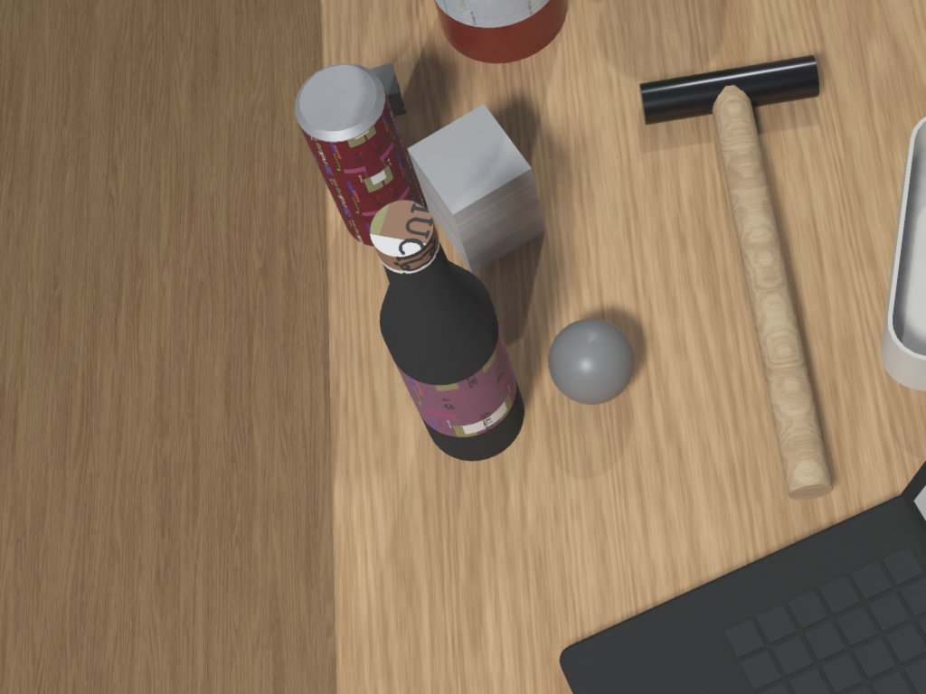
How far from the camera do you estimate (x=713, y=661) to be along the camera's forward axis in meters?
0.806

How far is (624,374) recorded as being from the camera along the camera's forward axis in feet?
2.818

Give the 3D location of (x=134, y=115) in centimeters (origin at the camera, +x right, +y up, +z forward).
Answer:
(-44.7, 31.5, 202.9)

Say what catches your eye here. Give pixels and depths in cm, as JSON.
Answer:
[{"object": "can", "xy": [355, 144], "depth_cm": 84.8}, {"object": "block", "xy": [477, 188], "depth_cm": 87.8}]

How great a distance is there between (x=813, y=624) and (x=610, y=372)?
17.7 centimetres

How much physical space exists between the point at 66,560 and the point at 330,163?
1.048m

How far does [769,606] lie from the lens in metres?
0.813

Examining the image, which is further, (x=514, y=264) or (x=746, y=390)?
(x=514, y=264)

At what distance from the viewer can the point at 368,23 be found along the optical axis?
3.402 feet

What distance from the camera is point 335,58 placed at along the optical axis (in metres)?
1.029

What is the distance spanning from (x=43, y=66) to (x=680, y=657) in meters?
1.565

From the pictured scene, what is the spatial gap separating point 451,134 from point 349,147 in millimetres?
76

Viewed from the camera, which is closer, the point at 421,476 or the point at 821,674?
the point at 821,674

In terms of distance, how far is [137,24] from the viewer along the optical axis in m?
2.094

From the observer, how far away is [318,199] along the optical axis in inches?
75.85

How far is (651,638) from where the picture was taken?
0.816 m

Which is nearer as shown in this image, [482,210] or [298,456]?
[482,210]

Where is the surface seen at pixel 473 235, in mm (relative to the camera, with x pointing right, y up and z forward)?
(6, 68, 904)
